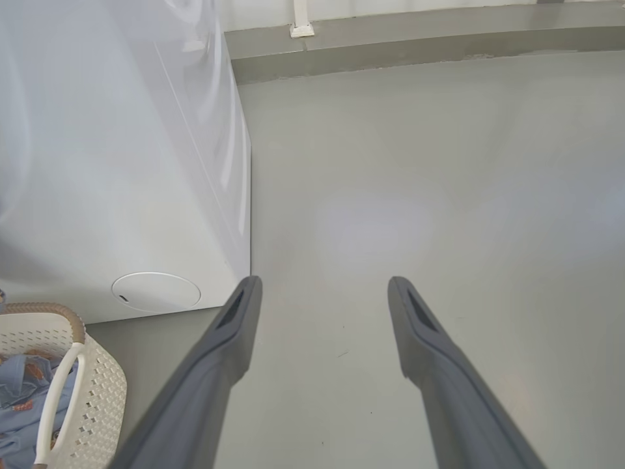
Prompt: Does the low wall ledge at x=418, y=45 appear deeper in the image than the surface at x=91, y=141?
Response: yes

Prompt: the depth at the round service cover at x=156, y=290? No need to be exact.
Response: 0.43 metres

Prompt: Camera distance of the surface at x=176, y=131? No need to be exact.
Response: 0.27 metres

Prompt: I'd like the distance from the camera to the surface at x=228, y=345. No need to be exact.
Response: 0.07 metres

